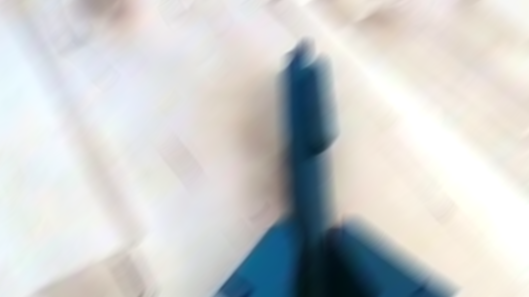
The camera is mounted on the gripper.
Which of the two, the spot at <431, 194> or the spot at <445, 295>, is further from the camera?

the spot at <431, 194>

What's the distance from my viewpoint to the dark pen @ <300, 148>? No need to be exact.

120 mm

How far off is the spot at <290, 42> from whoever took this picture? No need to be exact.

157 mm

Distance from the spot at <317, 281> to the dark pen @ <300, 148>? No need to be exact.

37 mm

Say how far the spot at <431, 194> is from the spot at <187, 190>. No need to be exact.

64 mm

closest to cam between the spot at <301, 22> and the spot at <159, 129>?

the spot at <159, 129>

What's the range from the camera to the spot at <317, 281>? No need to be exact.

94 mm

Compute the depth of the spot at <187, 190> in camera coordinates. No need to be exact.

123 mm

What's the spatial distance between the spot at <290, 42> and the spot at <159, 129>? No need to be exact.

53 mm

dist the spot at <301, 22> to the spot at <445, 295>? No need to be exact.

115 mm

